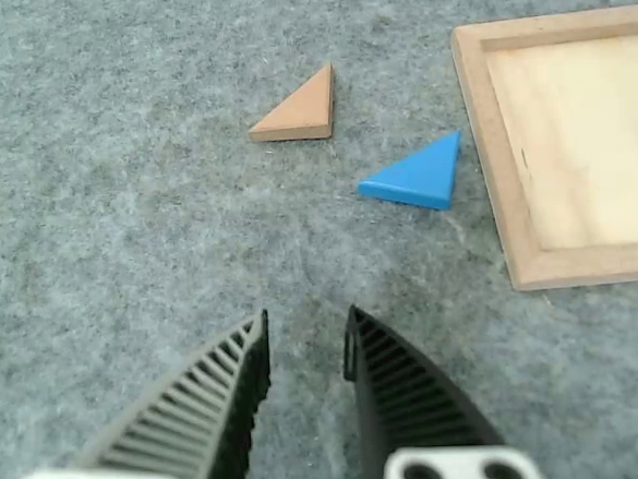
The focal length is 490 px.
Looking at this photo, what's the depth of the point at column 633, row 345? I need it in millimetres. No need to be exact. 162
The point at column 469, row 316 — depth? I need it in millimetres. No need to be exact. 171
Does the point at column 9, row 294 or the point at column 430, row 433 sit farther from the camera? point at column 9, row 294
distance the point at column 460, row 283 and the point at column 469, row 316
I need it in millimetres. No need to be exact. 13
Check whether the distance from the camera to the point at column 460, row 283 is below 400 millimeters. yep
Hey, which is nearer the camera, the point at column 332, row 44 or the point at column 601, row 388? point at column 601, row 388
